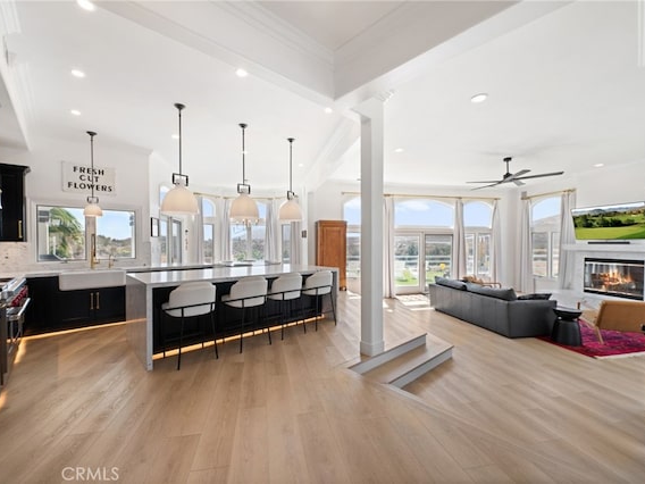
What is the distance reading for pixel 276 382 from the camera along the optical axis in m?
2.79

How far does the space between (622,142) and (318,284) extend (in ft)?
19.3

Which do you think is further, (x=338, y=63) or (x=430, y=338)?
(x=430, y=338)

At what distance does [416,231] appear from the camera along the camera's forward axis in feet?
29.6

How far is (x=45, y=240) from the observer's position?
467 cm

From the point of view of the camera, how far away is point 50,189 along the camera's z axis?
185 inches

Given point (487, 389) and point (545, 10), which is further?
point (487, 389)

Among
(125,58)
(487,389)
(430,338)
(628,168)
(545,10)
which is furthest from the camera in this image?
(628,168)

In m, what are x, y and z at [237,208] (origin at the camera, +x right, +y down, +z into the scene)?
(-1.27, -0.50, 4.37)

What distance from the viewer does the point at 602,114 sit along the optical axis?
13.2 feet

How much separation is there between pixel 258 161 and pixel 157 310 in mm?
3821

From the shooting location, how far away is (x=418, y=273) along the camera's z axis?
9.09 m

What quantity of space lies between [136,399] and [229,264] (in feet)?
13.4

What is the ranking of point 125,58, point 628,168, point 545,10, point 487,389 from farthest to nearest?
point 628,168 > point 487,389 > point 125,58 > point 545,10

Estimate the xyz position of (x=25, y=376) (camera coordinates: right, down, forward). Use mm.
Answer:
(-2926, 1325, 2832)

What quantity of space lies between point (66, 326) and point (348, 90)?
5.02 meters

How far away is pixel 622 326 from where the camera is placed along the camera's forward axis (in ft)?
14.6

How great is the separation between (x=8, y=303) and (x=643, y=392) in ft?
21.8

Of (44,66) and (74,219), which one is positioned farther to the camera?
(74,219)

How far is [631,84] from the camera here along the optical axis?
3226 mm

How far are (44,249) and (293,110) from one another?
15.0 ft

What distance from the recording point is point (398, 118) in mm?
4139

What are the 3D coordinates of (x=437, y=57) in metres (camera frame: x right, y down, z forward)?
(0.90, -1.44, 2.32)
